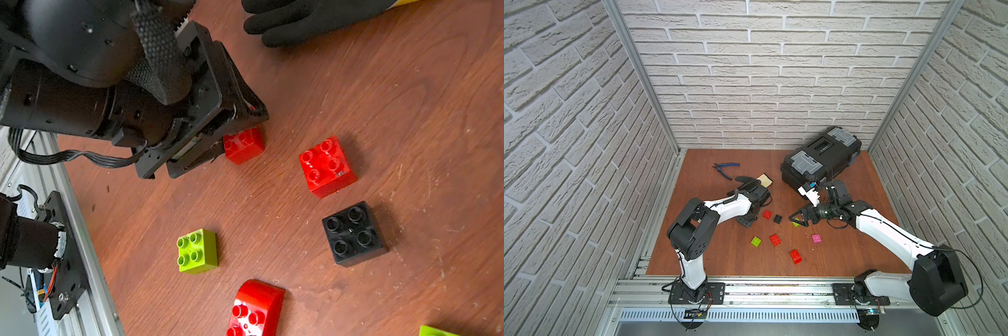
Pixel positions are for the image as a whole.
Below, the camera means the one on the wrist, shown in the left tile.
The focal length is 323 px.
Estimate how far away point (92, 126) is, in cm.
20.1
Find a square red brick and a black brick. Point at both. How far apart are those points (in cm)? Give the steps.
Square red brick: at (327, 168), depth ~ 23.5 cm
Black brick: at (355, 233), depth ~ 21.3 cm
Offset across the image ~ 4.4 cm
Depth offset = 23.5 - 21.3 = 2.2 cm
Total distance = sqrt(offset across the image**2 + depth offset**2) = sqrt(4.4**2 + 2.2**2) = 4.9 cm
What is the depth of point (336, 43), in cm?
27.6
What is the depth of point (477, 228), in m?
0.19
